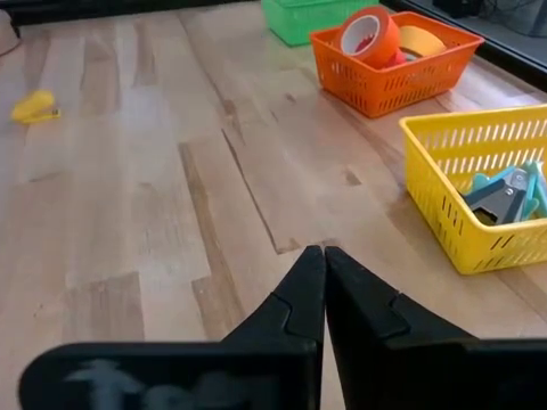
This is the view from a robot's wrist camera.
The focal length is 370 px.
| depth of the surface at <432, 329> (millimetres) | 59 |
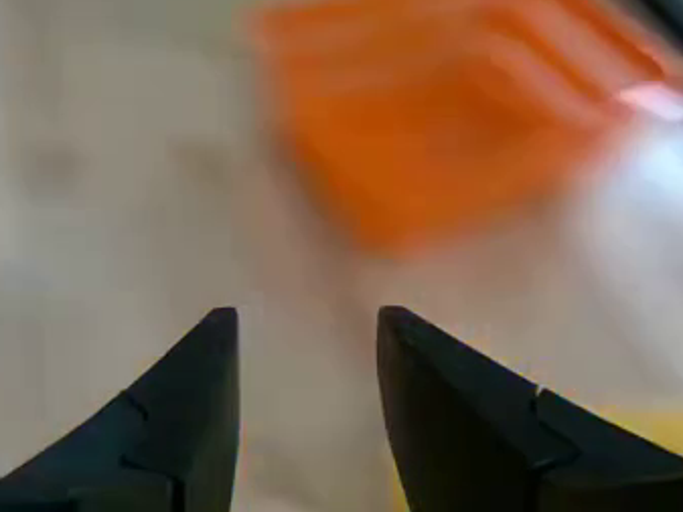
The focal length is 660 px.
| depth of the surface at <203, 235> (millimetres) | 272 |
